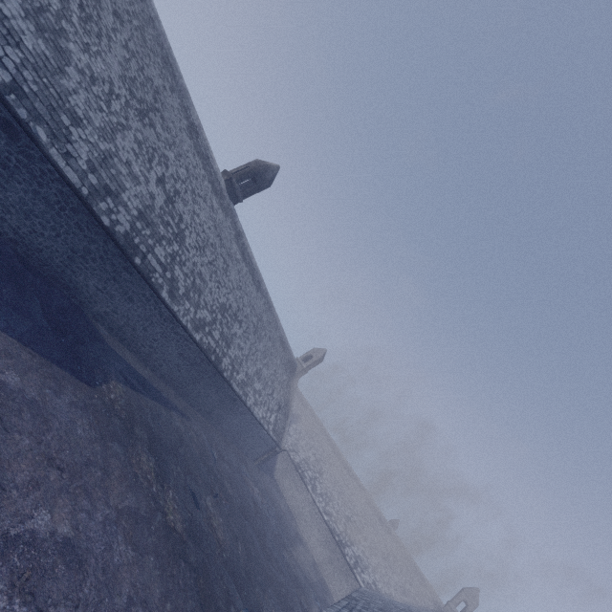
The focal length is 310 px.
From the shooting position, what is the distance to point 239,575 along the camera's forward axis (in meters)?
13.0

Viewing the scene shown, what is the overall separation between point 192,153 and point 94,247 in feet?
26.1

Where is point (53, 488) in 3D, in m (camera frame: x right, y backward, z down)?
(-5.51, -6.67, 3.97)

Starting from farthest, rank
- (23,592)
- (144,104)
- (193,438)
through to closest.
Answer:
1. (193,438)
2. (144,104)
3. (23,592)

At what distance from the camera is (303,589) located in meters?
21.5

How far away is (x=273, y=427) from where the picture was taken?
96.5 ft

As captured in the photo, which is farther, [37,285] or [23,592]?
[37,285]

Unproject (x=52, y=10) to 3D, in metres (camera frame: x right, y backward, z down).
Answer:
(-7.89, -9.52, -9.17)

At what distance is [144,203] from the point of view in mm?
13328

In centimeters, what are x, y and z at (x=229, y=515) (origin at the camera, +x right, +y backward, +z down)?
(-397, -1578, 1082)

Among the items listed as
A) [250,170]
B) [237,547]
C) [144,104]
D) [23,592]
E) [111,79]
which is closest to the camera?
[23,592]

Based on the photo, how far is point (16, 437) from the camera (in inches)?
257

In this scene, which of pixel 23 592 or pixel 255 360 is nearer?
pixel 23 592

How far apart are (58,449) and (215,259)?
1337 centimetres

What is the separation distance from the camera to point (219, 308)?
64.2 feet

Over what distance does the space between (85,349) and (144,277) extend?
3726 millimetres

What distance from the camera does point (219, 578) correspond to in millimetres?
11289

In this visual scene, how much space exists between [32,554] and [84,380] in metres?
5.69

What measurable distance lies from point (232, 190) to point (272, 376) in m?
16.6

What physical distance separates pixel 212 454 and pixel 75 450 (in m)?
12.4

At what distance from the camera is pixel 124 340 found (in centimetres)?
1505

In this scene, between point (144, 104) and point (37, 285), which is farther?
point (144, 104)

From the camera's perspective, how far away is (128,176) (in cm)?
1247
